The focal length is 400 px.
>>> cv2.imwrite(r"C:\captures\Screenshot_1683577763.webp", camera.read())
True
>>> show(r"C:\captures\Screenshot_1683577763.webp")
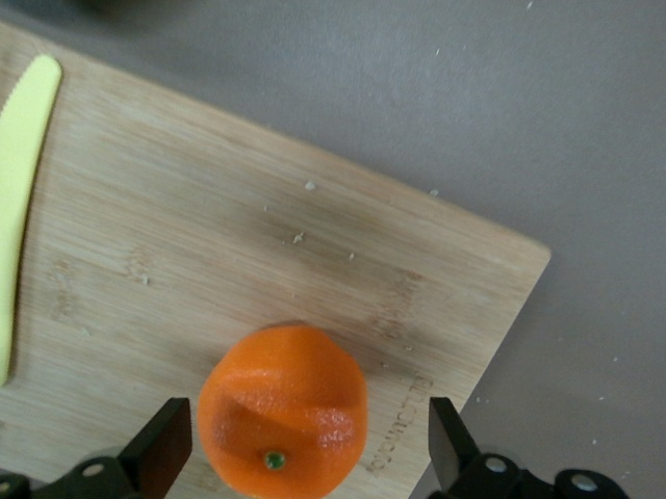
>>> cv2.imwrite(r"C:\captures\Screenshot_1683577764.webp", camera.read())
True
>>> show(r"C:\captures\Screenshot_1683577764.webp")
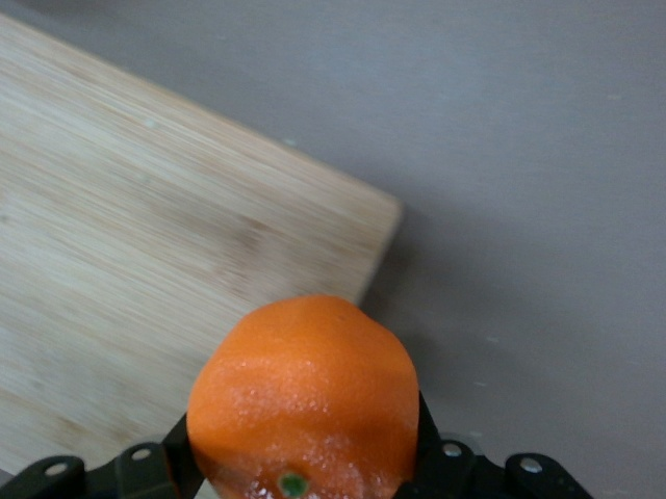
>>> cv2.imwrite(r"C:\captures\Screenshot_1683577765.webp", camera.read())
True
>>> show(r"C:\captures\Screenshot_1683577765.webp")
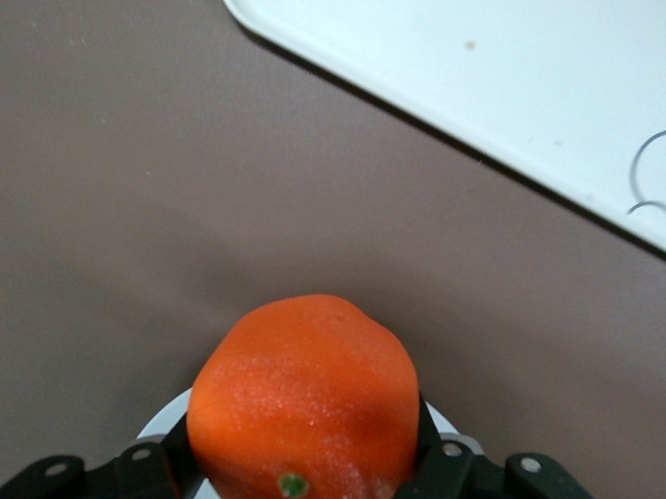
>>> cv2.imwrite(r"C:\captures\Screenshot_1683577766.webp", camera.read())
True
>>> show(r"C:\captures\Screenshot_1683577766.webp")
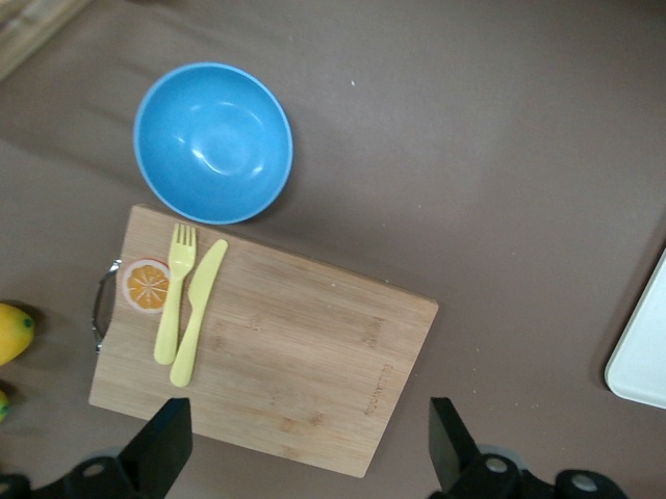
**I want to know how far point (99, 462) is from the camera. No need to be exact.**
around 105 mm

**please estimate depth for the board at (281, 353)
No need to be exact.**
around 439 mm

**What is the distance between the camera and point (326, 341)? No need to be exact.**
around 436 mm

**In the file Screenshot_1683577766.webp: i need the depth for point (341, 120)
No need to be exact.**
around 393 mm

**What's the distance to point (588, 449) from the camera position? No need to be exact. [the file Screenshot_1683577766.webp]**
around 500 mm

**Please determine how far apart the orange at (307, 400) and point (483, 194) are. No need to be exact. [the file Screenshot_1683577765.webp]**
around 164 mm

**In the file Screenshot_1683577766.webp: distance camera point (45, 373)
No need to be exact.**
around 452 mm

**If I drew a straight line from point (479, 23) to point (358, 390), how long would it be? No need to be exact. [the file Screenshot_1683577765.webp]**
around 199 mm

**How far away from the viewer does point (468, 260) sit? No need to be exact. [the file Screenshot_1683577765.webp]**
around 236 mm

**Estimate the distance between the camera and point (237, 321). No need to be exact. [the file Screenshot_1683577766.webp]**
around 428 mm

